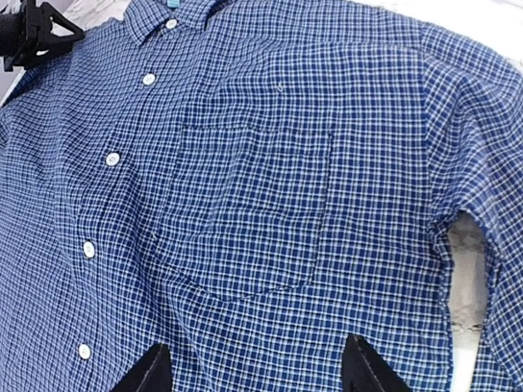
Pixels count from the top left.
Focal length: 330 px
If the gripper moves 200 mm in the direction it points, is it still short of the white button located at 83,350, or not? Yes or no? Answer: no
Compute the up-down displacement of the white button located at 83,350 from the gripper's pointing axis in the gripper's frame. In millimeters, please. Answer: down: 133 mm
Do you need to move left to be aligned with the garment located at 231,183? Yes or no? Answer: yes
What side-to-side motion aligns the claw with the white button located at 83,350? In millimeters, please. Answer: left: 140 mm
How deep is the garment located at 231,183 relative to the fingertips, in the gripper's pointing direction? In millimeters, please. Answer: about 157 mm
